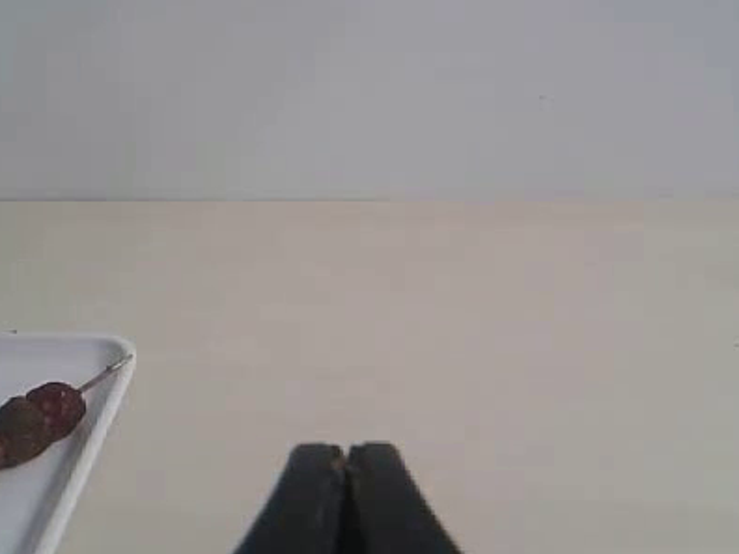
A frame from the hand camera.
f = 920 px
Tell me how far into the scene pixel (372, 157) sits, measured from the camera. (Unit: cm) approximately 69 cm
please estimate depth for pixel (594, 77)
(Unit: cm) approximately 65 cm
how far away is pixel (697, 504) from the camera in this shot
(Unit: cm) approximately 41 cm
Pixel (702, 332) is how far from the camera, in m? approximately 0.54 m
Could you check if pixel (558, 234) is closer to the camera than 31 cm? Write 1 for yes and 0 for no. 0
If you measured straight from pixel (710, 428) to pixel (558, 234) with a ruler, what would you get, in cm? approximately 22 cm
